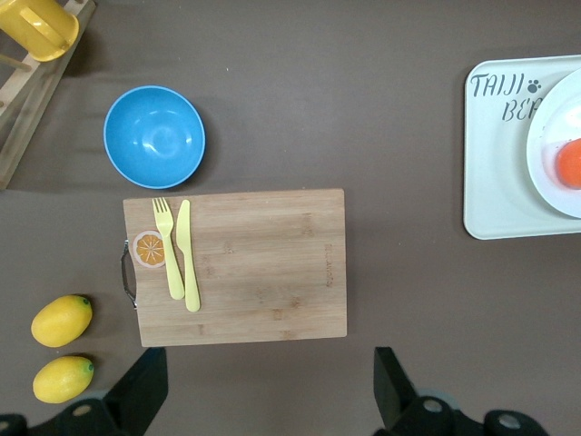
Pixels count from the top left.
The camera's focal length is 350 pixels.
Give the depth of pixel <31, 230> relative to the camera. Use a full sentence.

In camera coordinates, pixel <31, 230> has a depth of 53.3 cm.

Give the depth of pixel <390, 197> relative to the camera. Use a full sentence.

In camera coordinates, pixel <390, 197> has a depth of 54.2 cm.

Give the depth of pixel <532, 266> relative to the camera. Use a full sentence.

In camera coordinates, pixel <532, 266> has a depth of 56.6 cm.

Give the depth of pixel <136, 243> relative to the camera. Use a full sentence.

In camera coordinates, pixel <136, 243> has a depth of 52.7 cm.

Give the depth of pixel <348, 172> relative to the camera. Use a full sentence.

In camera coordinates, pixel <348, 172> has a depth of 53.4 cm.

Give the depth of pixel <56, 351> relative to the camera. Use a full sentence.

In camera coordinates, pixel <56, 351> has a depth of 56.6 cm.

